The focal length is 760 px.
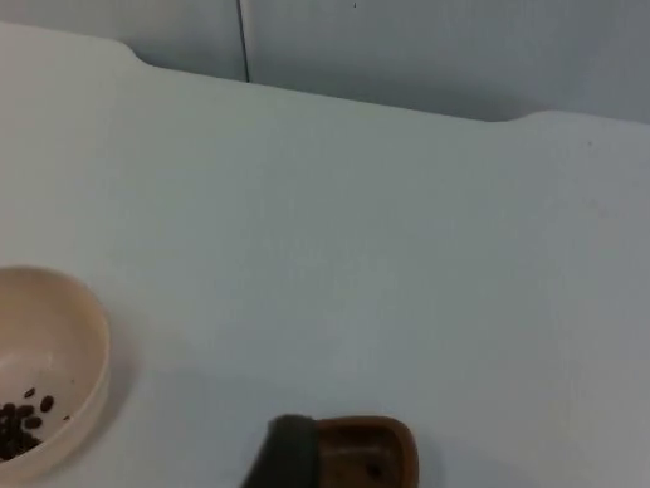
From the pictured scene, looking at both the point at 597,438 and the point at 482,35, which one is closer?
the point at 597,438

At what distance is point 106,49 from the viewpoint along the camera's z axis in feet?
2.559

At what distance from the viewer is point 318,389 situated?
51.7 cm

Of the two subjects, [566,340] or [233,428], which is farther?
[566,340]

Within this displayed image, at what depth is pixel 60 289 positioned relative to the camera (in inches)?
19.71

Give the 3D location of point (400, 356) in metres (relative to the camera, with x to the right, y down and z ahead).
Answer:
(0.052, 0.078, 0.533)

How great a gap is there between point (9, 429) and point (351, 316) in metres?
0.244

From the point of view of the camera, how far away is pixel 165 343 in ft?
1.781

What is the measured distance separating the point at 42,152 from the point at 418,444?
1.378ft

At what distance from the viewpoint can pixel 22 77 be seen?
2.469ft

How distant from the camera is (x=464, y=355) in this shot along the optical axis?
0.533m

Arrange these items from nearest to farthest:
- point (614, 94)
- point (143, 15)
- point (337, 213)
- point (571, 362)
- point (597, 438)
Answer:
1. point (597, 438)
2. point (571, 362)
3. point (337, 213)
4. point (614, 94)
5. point (143, 15)

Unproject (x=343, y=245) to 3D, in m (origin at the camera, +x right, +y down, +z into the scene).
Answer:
(0.015, 0.001, 0.602)

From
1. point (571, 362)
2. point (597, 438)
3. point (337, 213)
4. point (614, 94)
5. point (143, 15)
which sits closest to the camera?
point (597, 438)

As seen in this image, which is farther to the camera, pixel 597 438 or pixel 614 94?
pixel 614 94

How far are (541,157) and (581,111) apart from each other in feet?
0.224

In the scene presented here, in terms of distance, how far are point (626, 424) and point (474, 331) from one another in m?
0.112

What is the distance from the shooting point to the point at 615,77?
0.658m

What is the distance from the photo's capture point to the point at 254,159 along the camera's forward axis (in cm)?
66.9

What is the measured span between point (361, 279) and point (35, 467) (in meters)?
0.262

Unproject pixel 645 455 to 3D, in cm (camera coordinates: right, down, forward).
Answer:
(19.8, 13.1, 48.4)

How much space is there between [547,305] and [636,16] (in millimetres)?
238

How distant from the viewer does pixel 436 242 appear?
60.3 centimetres
